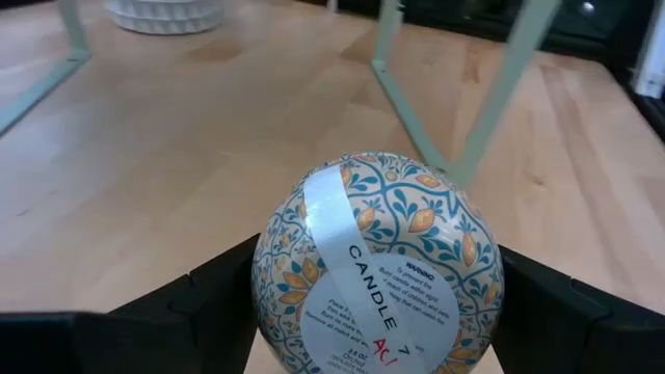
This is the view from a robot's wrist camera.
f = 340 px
the round patterned candle tin @ 378,259 camera depth: 7.1 cm.
the spot at 616,314 compared to the spot at 237,239, nearer: The spot at 616,314.
the spot at 372,54 range from camera: 40.9 cm.
range to the spot at 136,172: 20.8 cm.
the spot at 497,55 observed depth: 45.7 cm.
depth at the spot at 559,101: 36.4 cm.
